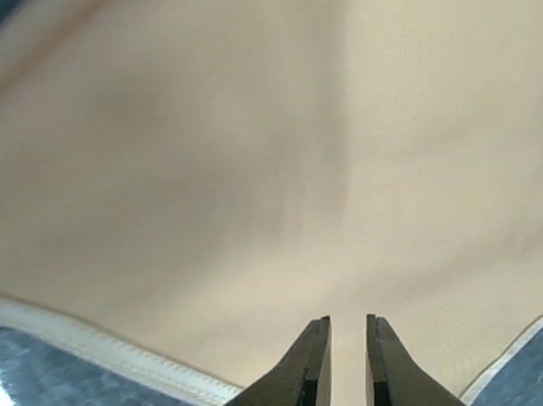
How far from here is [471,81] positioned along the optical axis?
0.171 m

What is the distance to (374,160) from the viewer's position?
0.170 metres

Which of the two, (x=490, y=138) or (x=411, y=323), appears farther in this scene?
(x=411, y=323)

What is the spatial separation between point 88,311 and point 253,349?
58mm

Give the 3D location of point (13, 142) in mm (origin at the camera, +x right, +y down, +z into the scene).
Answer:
(-51, -12, 125)

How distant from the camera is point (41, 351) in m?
0.153

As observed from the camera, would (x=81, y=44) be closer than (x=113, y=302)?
Yes

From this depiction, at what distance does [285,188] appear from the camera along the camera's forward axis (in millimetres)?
161

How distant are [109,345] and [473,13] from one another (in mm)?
136

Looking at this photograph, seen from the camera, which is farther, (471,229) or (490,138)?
(471,229)

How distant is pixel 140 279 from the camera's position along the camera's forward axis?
0.509ft

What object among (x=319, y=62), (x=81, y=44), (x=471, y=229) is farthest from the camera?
(x=471, y=229)

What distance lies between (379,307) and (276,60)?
10.6 cm

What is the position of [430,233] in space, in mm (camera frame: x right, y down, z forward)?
(57, 11, 200)

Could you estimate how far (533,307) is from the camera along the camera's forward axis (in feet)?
0.872

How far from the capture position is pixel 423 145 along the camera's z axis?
0.578ft

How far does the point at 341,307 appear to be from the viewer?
19.8 cm

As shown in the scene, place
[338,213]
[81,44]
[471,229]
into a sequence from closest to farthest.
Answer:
[81,44], [338,213], [471,229]

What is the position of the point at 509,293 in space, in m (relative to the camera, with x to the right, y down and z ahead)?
(0.109, 0.041, 0.248)

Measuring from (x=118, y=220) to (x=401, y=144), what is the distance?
8.3cm

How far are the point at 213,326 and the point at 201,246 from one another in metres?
0.030

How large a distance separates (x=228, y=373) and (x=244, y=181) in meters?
0.072

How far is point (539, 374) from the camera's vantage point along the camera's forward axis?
0.317 m
